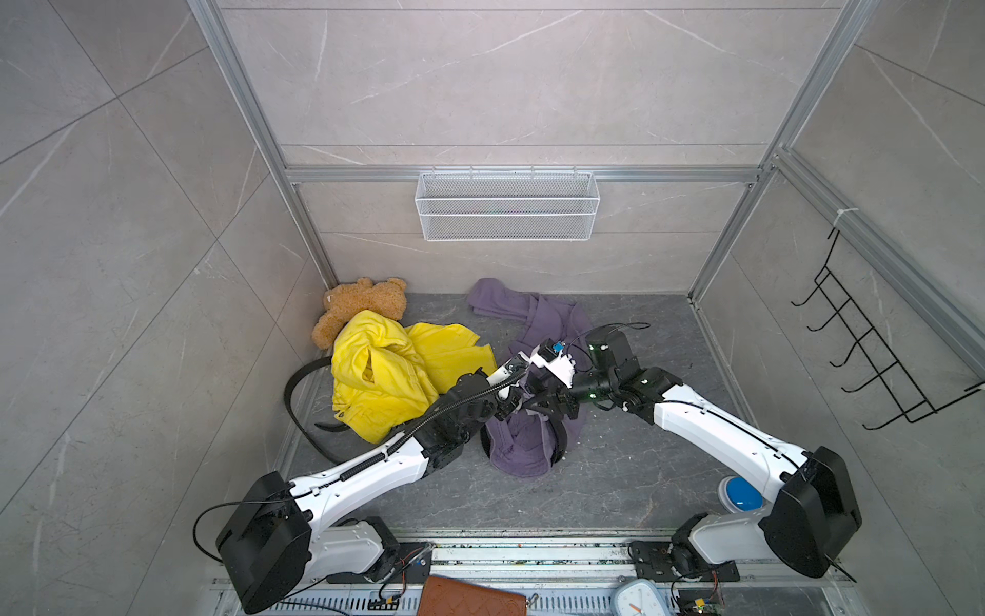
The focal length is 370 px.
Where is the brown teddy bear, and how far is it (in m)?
(389, 298), 1.088 m
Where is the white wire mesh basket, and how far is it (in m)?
(459, 214), 0.951 m
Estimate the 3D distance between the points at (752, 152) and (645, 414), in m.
0.753
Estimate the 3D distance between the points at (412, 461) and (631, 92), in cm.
85.3
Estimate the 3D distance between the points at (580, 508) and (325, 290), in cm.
97.2
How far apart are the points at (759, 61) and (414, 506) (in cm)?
118.9
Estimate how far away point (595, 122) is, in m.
0.859
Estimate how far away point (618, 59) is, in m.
0.760
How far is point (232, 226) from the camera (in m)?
0.775
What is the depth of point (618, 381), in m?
0.624
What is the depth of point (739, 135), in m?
0.879
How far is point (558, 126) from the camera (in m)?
0.858
